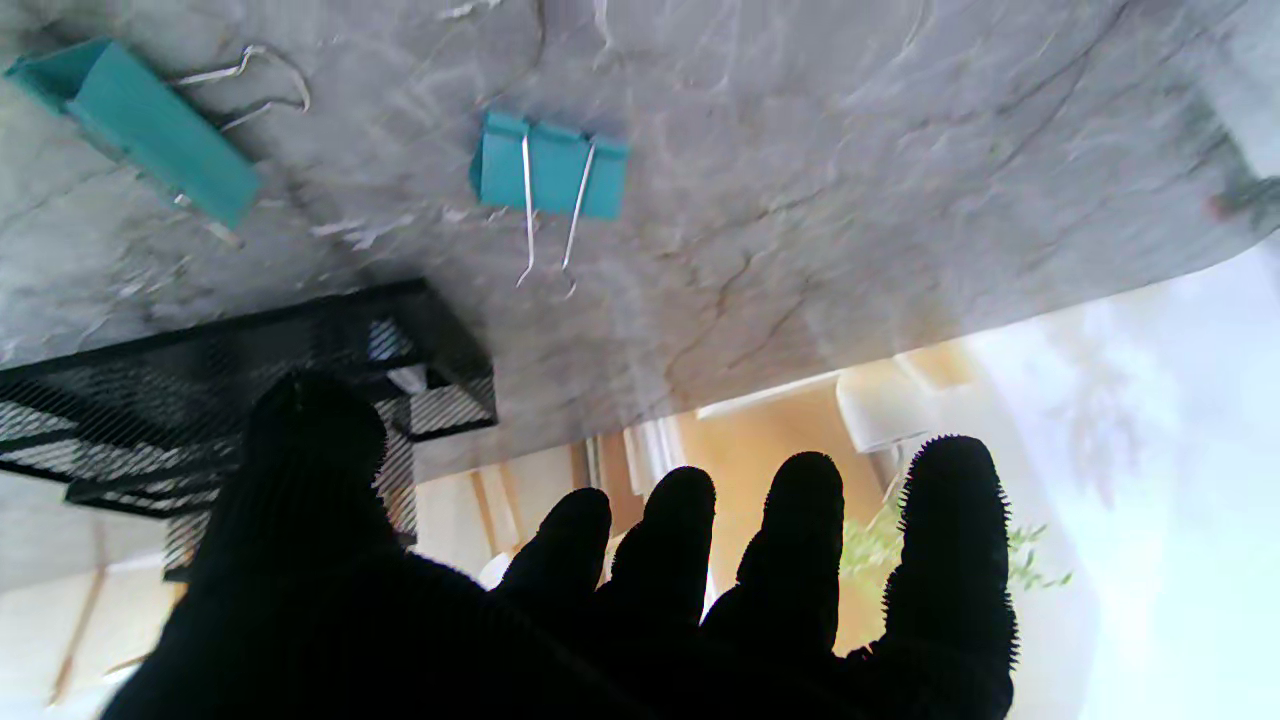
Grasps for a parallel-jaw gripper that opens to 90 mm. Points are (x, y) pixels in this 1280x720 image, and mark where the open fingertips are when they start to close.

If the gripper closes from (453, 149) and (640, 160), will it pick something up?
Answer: Yes

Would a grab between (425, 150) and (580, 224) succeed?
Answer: No

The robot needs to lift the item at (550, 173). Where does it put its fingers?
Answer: [[430, 111], [638, 187]]

